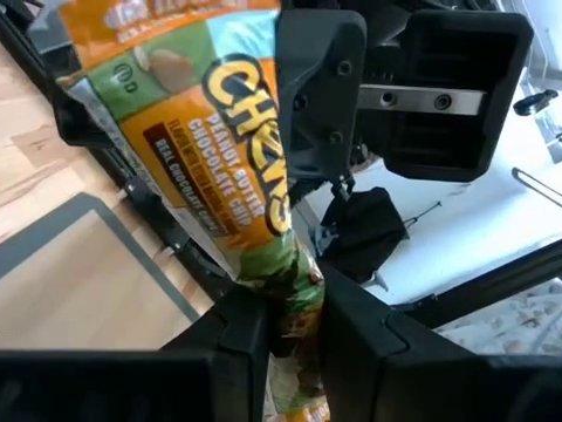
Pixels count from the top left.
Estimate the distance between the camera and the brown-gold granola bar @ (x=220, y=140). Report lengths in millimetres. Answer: 66mm
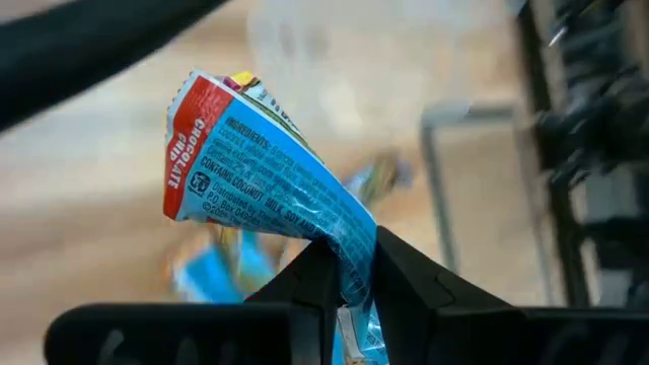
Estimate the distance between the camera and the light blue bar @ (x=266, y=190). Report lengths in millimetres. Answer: 78mm
